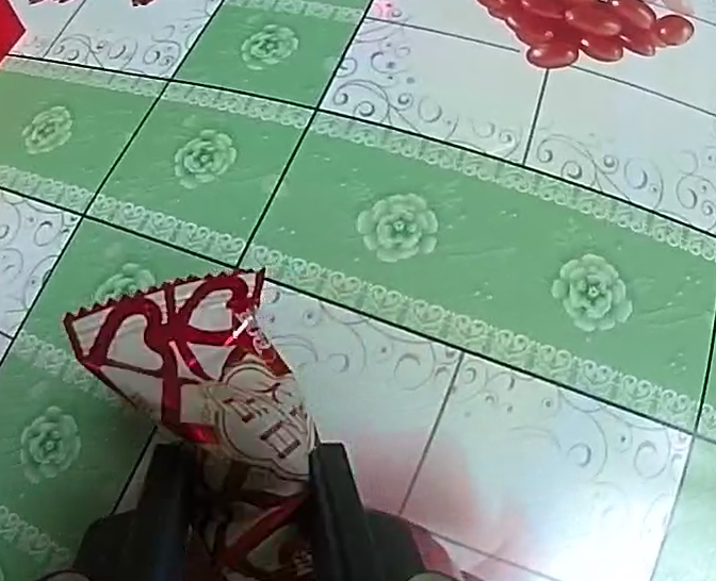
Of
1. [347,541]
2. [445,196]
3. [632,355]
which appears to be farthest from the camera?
[445,196]

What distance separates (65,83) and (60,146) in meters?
0.033

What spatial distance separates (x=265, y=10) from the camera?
0.752 ft

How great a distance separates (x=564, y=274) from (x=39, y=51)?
21.9cm

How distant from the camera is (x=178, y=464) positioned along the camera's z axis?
0.106 metres

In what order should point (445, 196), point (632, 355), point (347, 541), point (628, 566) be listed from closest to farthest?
point (347, 541), point (628, 566), point (632, 355), point (445, 196)

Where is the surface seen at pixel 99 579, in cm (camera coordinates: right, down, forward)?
(-3.3, 3.9, 7.6)

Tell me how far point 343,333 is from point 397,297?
0.018 m

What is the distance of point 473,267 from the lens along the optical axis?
0.178 m

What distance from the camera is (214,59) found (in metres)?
0.221

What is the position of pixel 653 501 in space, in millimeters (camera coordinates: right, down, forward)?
(77, 52, 148)

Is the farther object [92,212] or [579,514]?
[92,212]

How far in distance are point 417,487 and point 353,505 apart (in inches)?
2.33

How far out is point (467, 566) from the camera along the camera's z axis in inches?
5.76

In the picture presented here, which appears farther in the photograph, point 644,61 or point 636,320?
point 644,61

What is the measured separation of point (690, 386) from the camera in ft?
0.521

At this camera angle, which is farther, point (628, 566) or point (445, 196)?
point (445, 196)

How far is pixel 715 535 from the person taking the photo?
0.142 metres

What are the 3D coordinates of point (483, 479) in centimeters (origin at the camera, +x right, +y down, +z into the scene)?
(3.2, 4.6, 15.5)

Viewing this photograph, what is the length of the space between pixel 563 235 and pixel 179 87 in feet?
0.451

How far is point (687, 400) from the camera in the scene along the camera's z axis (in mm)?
157

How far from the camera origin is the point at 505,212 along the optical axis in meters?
0.185
